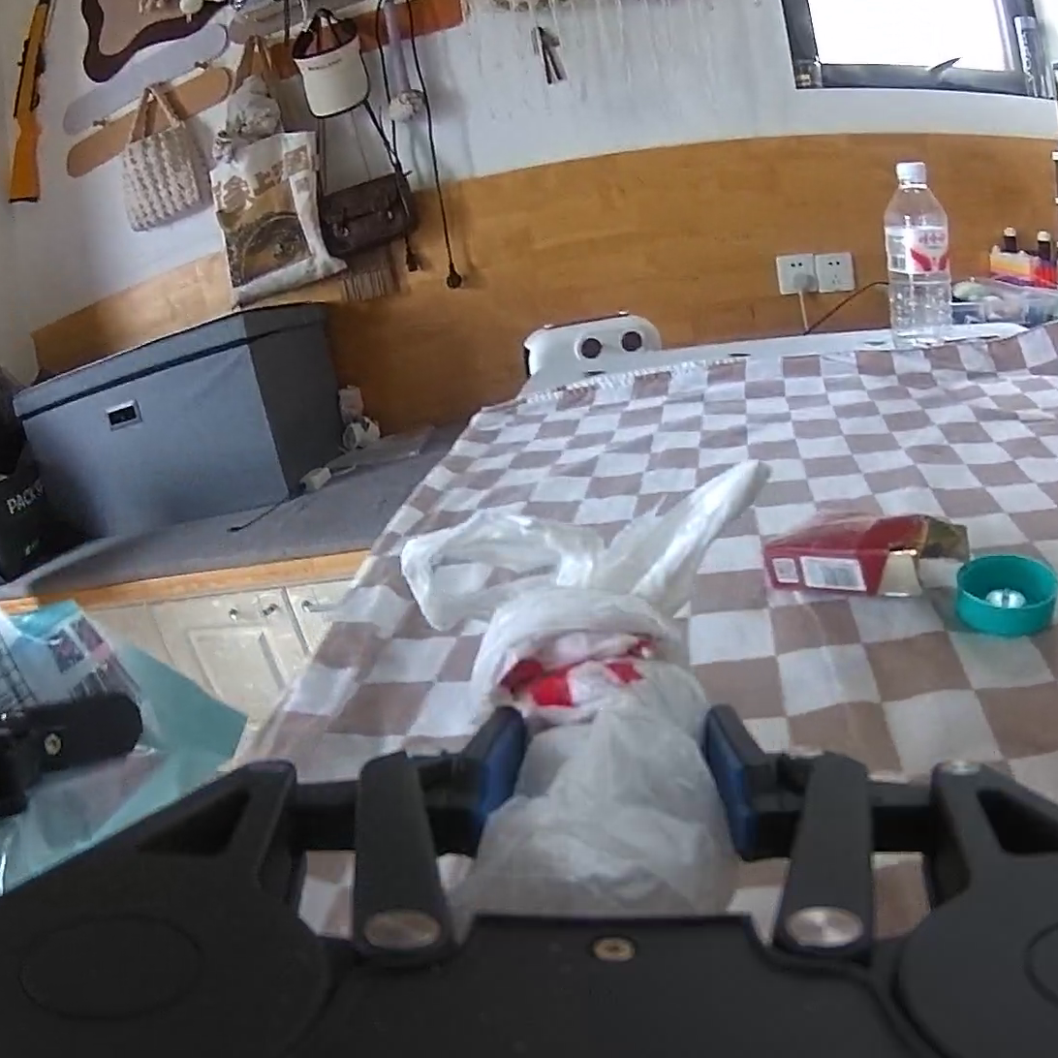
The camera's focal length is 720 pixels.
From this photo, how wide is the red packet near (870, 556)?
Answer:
36 mm
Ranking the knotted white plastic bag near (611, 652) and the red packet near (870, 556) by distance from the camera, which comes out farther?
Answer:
The red packet
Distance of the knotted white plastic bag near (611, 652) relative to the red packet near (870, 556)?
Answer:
198 mm
